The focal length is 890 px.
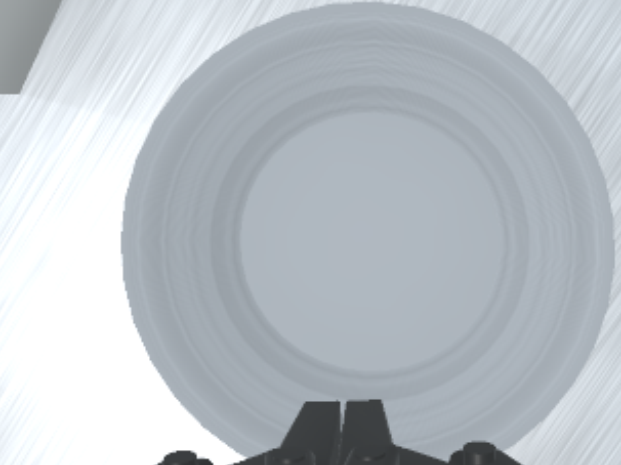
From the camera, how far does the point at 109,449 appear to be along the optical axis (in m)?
0.31

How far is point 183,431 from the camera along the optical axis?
0.31 meters

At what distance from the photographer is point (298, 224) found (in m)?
0.29

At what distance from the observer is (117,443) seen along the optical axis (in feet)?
1.02

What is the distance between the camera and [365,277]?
0.29 metres

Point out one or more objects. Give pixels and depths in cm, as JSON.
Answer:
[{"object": "plate", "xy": [367, 232], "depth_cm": 28.5}]
